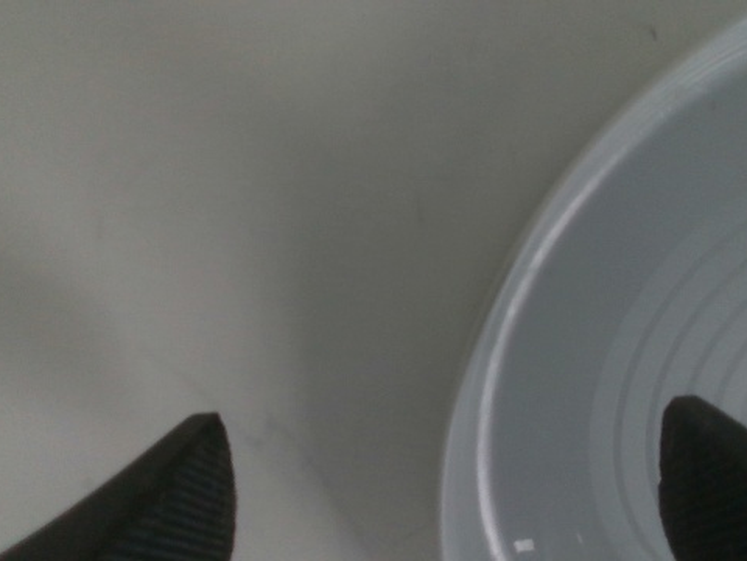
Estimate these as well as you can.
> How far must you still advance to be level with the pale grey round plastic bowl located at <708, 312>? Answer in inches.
That'd be 1.3 inches.
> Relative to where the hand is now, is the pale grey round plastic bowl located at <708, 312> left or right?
Right.
